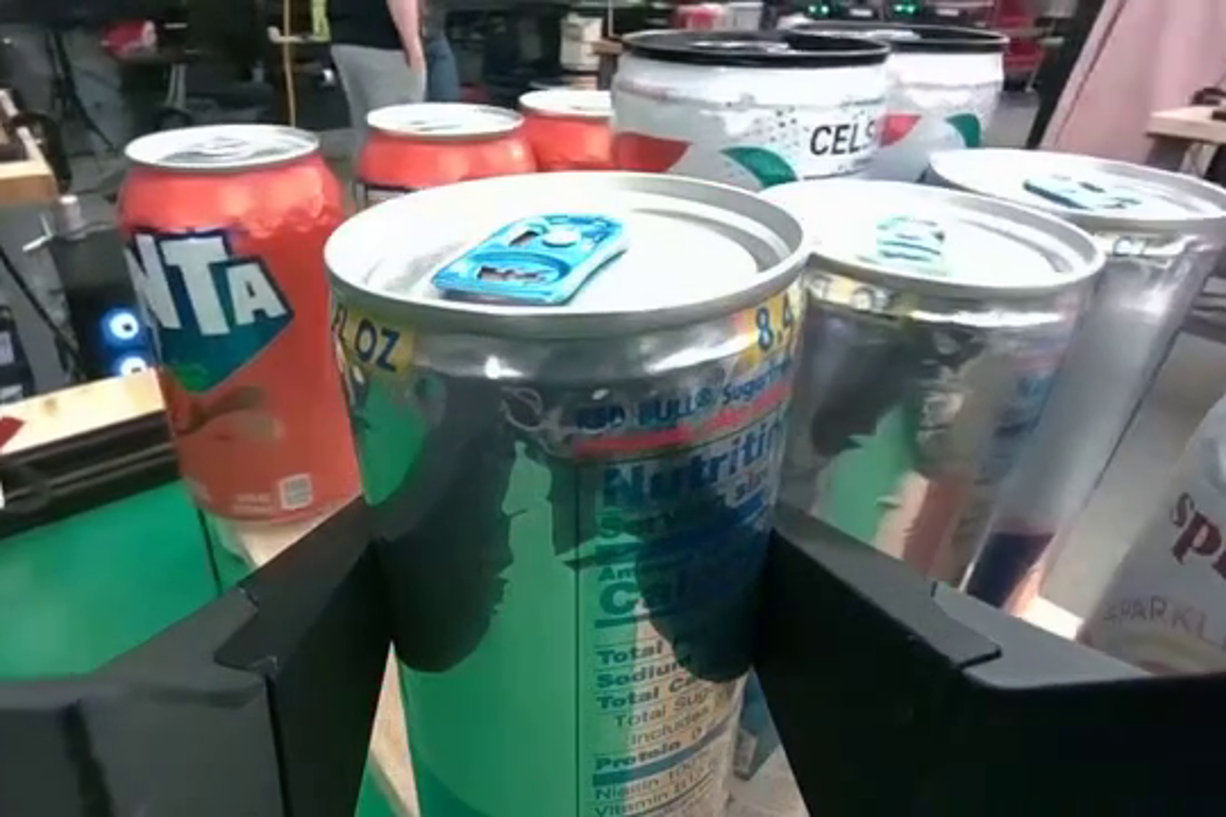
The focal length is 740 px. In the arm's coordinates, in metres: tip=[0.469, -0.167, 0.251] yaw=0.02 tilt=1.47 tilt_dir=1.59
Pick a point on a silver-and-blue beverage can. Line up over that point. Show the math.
Silver-and-blue beverage can: pixel (582, 455)
Going straight down, the gripper lands at: (581, 528)
Error right in the image ≈ -0.004 m
Error up in the image ≈ -0.032 m (measured in the arm's xy plane; from this camera angle, the point appears above the landing spot)
Image right, in the arm's axes = (cos(yaw), sin(yaw)) = (cos(0.02), sin(0.02)) = (1.000, 0.020)
Image up, in the arm's axes = (-sin(yaw), cos(yaw)) = (-0.020, 1.000)
Move = error right * image right + error up * image up = -0.004 * (1.000, 0.020) + (-0.032) * (-0.020, 1.000) = (-0.003, -0.032) m
New position = tip + move = (0.469, -0.167) + (-0.003, -0.032) = (0.466, -0.199) m
Length of the move = sqrt((-0.003)^2 + (-0.032)^2) = 0.032 m
Lined up before moving (within 0.02 m)? 0.032 >= 0.02, so no
